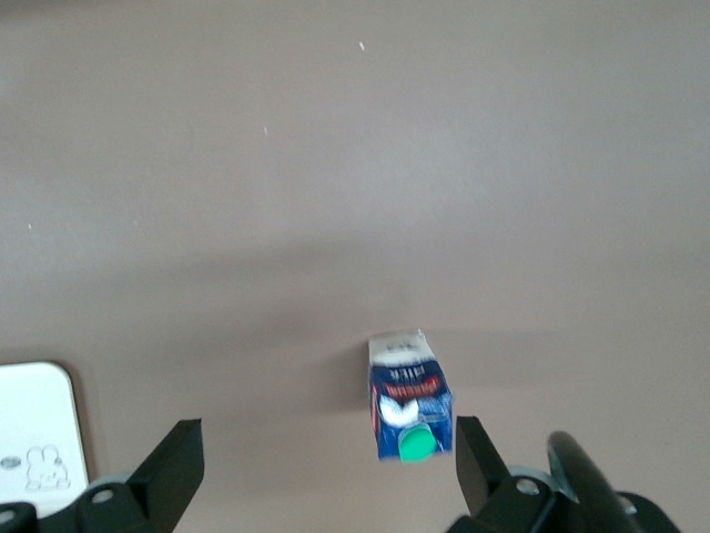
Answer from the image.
Distance of the carton at pixel column 407, row 394 from the lens? In cm, please. Leave out the unit.

39.1

Distance of the spot at pixel column 382, row 238 from the lens? In cm, please. Leave out the unit.

55.3

Distance of the spot at pixel column 345, row 414 from the lens? In cm, please. Leave out the unit.

58.4

Distance of the spot at pixel column 188, row 412 from the lens? In cm, please. Leave out the unit.

58.0

Distance of the spot at pixel column 224, row 309 from the lens? In cm, please. Leave out the unit.

56.2

Distance of the spot at pixel column 695, row 222 from the lens? In cm, please. Leave out the unit.

55.7

Can you tell if the spot at pixel column 579, row 129 is more than 20 centimetres away from the camera?

yes

